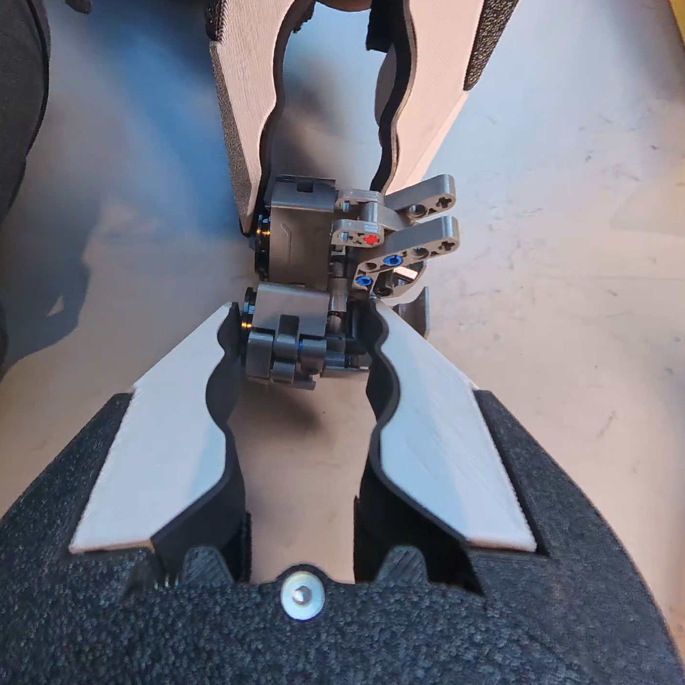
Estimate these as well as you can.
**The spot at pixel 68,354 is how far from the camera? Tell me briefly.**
Measured from the camera, the spot at pixel 68,354 is 14.9 centimetres away.

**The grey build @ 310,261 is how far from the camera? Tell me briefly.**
Measured from the camera, the grey build @ 310,261 is 14.7 centimetres away.

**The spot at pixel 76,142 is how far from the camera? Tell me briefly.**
Measured from the camera, the spot at pixel 76,142 is 17.3 centimetres away.

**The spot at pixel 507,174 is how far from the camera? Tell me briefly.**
Measured from the camera, the spot at pixel 507,174 is 22.9 centimetres away.

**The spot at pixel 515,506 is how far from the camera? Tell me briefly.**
Measured from the camera, the spot at pixel 515,506 is 7.0 centimetres away.

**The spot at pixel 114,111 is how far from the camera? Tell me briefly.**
Measured from the camera, the spot at pixel 114,111 is 18.2 centimetres away.

